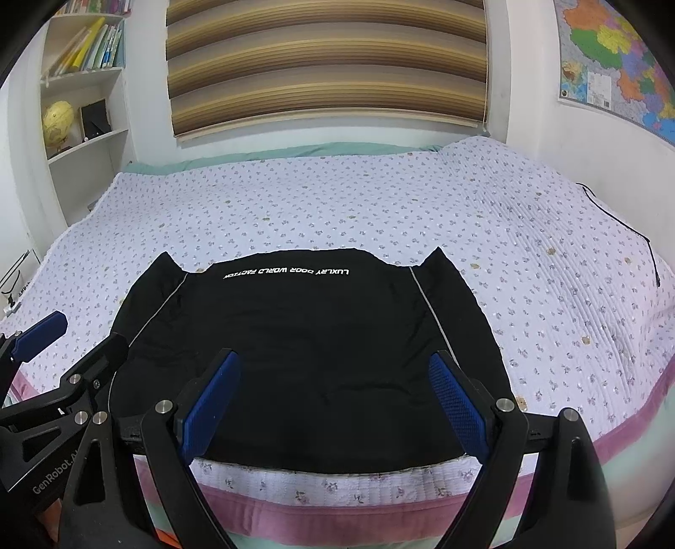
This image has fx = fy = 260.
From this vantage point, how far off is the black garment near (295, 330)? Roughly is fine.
About 27cm from the camera.

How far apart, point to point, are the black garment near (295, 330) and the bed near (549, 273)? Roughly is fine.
Estimated: 52cm.

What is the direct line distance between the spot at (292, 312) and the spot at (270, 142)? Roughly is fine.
I'd say 95cm.

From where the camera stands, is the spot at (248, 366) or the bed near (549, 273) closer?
The spot at (248, 366) is the nearer one.

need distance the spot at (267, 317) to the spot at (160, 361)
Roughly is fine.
14cm

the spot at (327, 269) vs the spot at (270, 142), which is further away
The spot at (270, 142) sits farther back.

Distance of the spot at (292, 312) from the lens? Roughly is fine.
I'd estimate 29cm.

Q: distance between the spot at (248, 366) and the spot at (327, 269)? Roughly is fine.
Straight line: 16cm.

